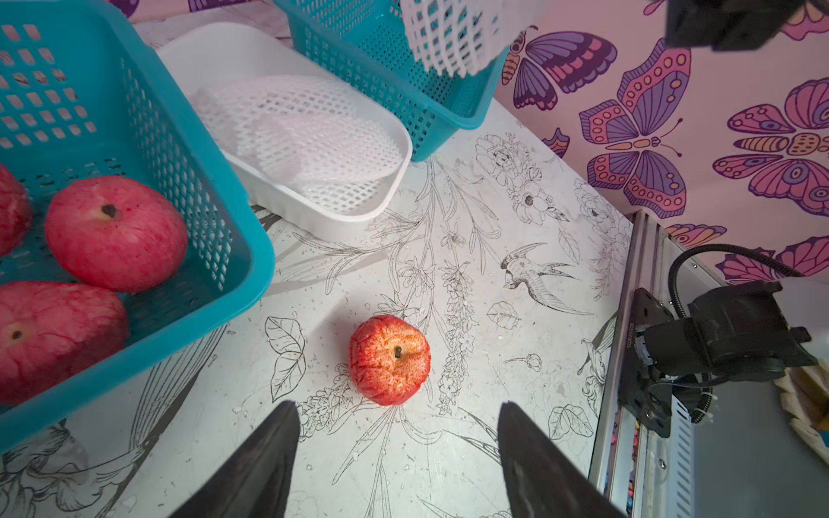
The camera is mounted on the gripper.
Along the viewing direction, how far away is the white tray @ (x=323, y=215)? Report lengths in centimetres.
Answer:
25
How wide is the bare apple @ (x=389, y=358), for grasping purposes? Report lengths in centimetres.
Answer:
7
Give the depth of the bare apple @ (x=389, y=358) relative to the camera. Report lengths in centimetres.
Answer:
22
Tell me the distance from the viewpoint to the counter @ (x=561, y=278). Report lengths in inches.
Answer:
17
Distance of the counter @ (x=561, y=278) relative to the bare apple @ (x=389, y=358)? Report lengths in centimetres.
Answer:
32
